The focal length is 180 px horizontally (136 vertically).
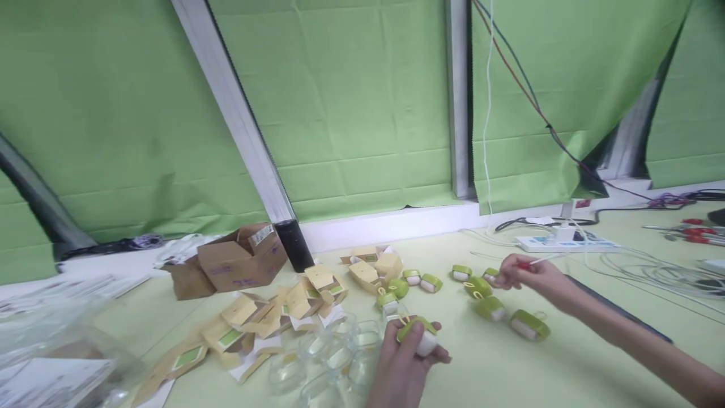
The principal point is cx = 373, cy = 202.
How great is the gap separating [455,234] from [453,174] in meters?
0.325

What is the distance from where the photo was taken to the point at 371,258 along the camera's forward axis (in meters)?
0.588

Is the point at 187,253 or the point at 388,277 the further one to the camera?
the point at 187,253

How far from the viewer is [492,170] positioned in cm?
77.0

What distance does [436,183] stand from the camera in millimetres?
787

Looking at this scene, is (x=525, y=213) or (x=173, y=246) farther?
(x=525, y=213)

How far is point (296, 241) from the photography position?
55.9 cm

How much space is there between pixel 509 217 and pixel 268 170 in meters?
0.991

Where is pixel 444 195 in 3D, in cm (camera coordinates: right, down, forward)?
(30.6, -3.7, 77.7)

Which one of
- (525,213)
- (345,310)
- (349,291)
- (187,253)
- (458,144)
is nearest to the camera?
(345,310)

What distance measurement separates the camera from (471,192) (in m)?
0.758

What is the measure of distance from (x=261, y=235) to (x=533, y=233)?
917 mm

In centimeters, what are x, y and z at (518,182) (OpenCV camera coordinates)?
(62.2, -11.0, 77.1)

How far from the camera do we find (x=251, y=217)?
0.759m

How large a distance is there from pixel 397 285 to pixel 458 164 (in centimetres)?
62.1

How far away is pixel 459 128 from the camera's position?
0.674 metres

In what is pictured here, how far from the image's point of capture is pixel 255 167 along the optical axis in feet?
2.118

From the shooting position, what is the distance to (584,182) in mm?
713

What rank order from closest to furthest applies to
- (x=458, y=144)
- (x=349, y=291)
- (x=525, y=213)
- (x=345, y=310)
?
(x=345, y=310) < (x=349, y=291) < (x=458, y=144) < (x=525, y=213)

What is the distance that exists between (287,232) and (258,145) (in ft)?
1.328

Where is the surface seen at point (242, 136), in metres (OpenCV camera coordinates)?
(-0.434, -0.289, 0.604)

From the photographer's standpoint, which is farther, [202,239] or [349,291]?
[202,239]

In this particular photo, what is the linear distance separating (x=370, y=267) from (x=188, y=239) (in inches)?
23.74
